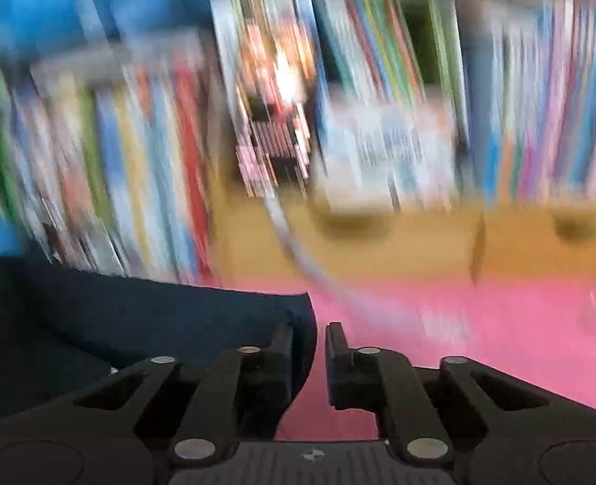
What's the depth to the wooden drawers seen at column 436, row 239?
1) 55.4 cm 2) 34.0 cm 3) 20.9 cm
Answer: 2
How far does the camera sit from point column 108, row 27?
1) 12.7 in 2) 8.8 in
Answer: 1
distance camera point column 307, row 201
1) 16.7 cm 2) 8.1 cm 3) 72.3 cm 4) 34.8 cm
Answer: 4
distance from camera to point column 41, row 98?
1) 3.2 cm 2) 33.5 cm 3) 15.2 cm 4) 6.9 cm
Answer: 2
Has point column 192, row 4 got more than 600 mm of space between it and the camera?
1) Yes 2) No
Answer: 2
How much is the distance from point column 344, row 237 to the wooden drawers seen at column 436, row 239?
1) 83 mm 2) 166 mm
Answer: 1
